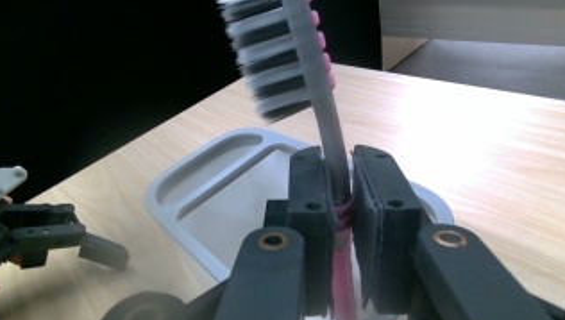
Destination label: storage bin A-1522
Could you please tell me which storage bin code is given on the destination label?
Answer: The storage bin code is A-1522.
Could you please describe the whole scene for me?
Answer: A black gripper holds a pink and grey toothbrush upright above a light wooden table. Behind it on the table is a pale grey tray with divided sections, and part of another dark mechanical arm shows at the left. The background is very dark on the left, while bright light reflects off the table on the right.
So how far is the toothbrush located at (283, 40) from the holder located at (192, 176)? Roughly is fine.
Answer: 6 in
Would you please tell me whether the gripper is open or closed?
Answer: The gripper is closed around the handle of an object.
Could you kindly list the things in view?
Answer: In view are a toothbrush, a black gripper, a pale grey tray, a wooden table and part of another dark mechanical arm.
